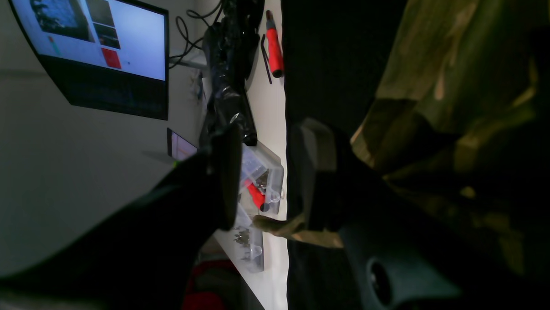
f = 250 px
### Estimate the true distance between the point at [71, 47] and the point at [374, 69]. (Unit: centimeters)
about 90.3cm

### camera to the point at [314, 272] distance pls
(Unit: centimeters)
about 26.3cm

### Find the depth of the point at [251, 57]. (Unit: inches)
about 19.0in

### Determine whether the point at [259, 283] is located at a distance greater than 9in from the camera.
yes

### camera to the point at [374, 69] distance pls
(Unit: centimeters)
about 19.8cm

